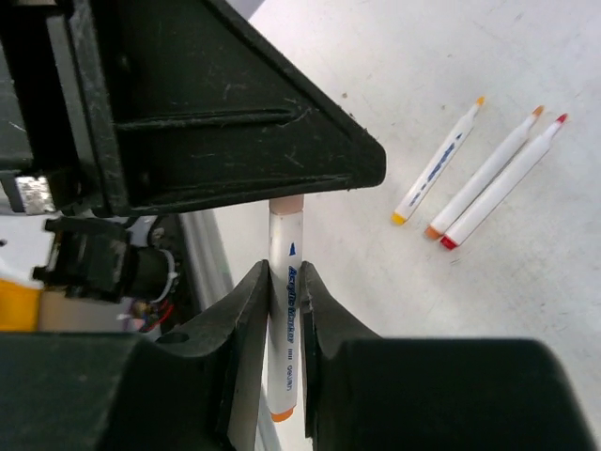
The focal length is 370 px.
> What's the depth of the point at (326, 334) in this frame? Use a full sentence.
In this image, the depth of the point at (326, 334) is roughly 7.9 cm.
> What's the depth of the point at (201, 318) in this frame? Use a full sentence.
In this image, the depth of the point at (201, 318) is roughly 9.0 cm.
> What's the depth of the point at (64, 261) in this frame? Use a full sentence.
In this image, the depth of the point at (64, 261) is roughly 34.4 cm.
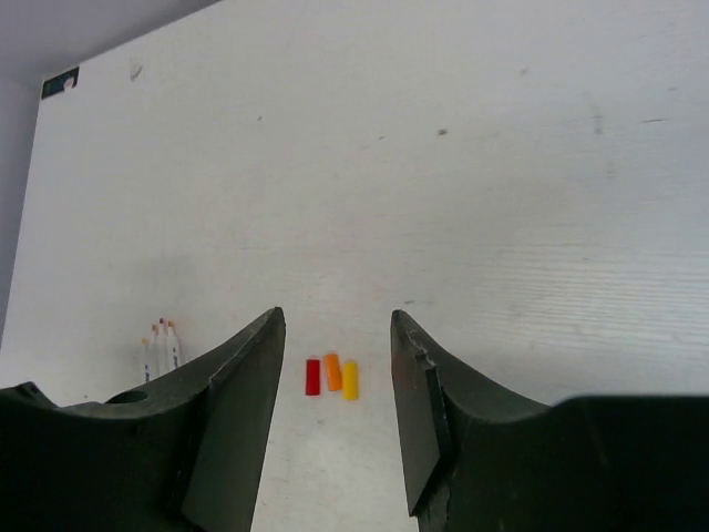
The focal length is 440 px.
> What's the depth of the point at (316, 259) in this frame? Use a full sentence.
In this image, the depth of the point at (316, 259) is roughly 39.9 cm.
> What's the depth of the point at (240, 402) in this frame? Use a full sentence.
In this image, the depth of the point at (240, 402) is roughly 9.5 cm.
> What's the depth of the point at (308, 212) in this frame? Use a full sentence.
In this image, the depth of the point at (308, 212) is roughly 41.2 cm.
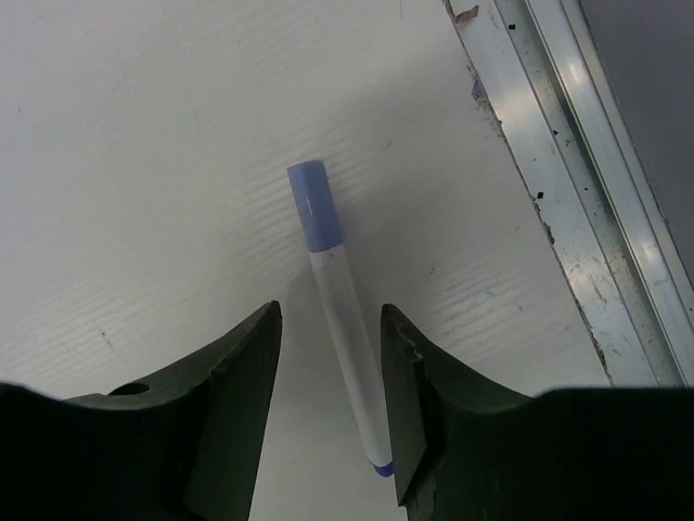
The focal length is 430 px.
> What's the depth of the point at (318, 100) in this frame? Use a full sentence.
In this image, the depth of the point at (318, 100) is roughly 14.7 cm.
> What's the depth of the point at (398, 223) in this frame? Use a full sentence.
In this image, the depth of the point at (398, 223) is roughly 15.5 cm.
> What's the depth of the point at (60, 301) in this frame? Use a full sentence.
In this image, the depth of the point at (60, 301) is roughly 17.4 cm.
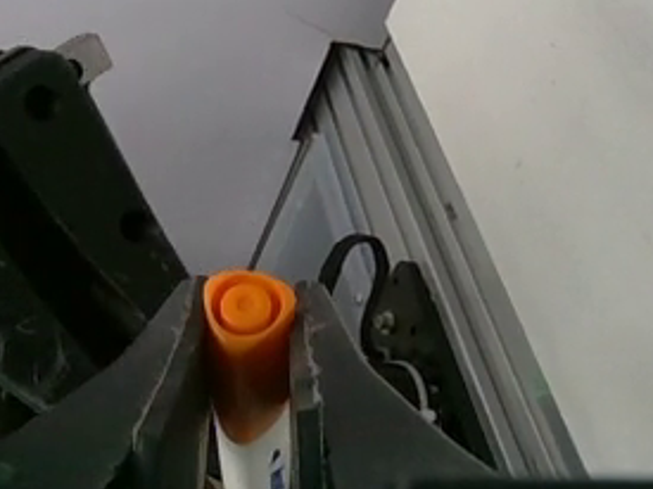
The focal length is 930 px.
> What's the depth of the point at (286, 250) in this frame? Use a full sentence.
In this image, the depth of the point at (286, 250) is roughly 79.8 cm.
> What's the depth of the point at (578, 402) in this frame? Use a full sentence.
In this image, the depth of the point at (578, 402) is roughly 42.1 cm.
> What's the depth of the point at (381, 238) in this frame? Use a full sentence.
In this image, the depth of the point at (381, 238) is roughly 62.9 cm.
